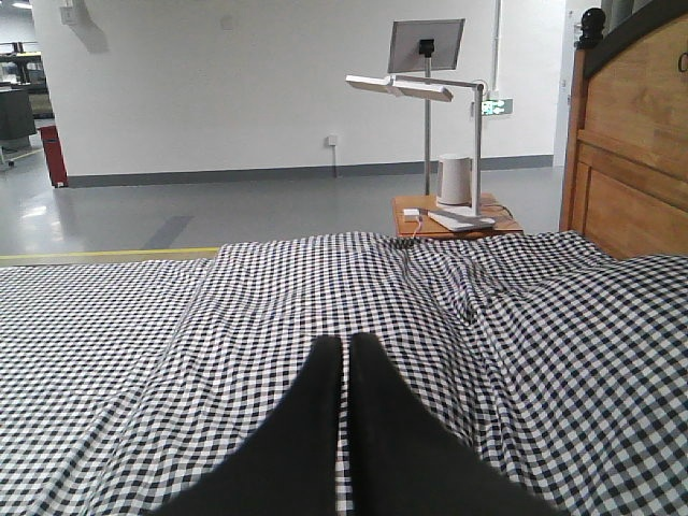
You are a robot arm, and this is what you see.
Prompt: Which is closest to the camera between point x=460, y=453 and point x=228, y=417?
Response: point x=460, y=453

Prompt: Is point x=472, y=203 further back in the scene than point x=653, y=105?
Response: yep

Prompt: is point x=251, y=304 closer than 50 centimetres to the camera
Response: nope

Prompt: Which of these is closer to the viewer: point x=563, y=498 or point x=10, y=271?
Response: point x=563, y=498

